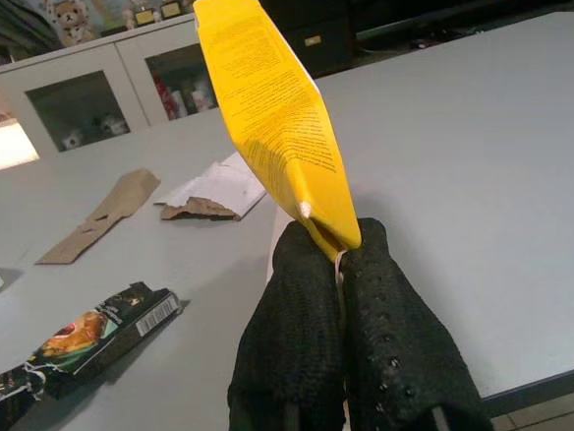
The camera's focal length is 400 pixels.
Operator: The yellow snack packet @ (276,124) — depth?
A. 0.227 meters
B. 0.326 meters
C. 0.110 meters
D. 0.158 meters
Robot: C.
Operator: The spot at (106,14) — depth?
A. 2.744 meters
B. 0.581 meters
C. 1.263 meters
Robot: C.
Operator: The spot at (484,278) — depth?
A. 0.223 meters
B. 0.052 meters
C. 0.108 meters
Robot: A.
